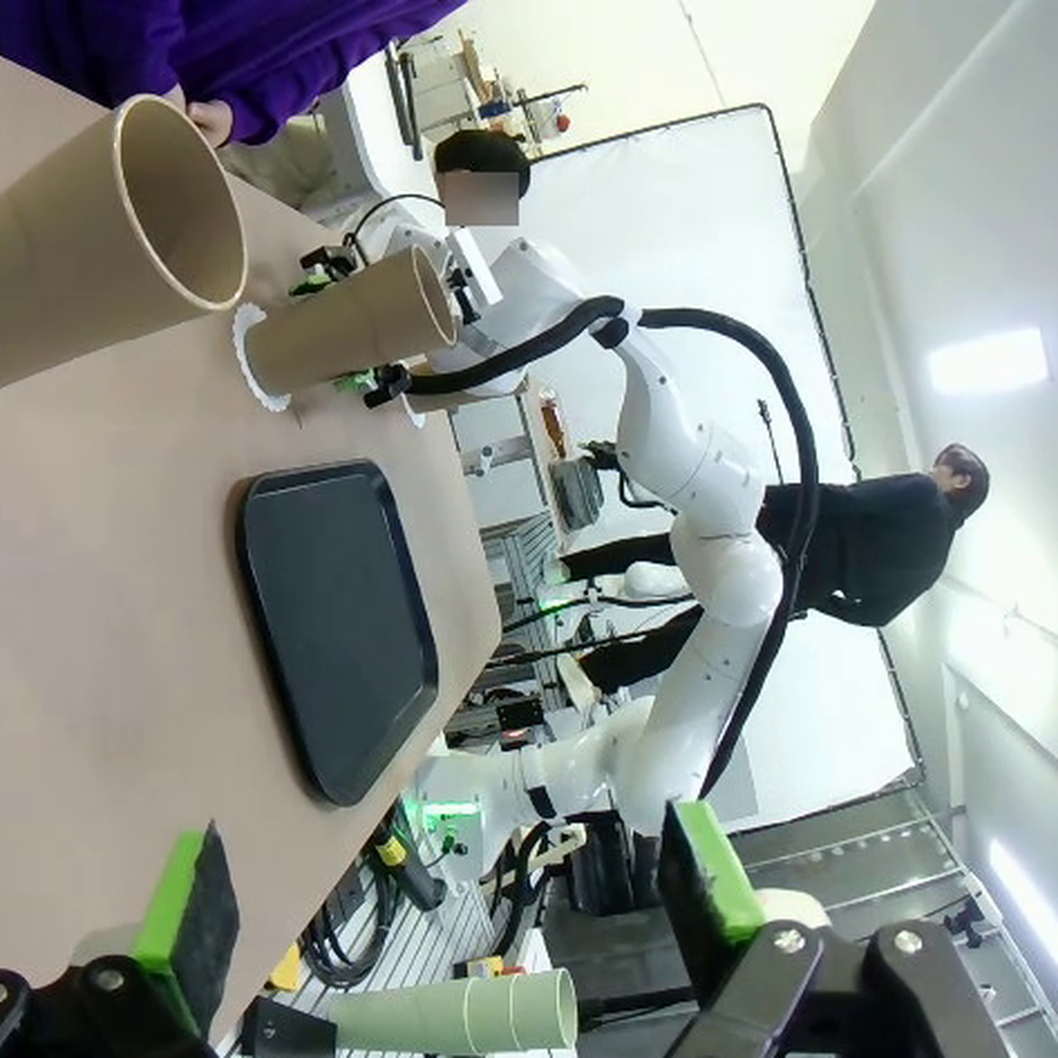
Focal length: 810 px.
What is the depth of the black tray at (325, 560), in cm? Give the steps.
Physical size ≈ 26.4 cm
Edges: (299, 470), (384, 767)
Size in the image = √((384 − 299)² + (767 − 470)²) = 309 px
Depth = focal length × physical size ÷ size in the image = 810 × 26.4 ÷ 309 = 69.2 cm
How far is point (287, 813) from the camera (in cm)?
53.4
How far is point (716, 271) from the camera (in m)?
3.230
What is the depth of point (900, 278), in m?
3.323
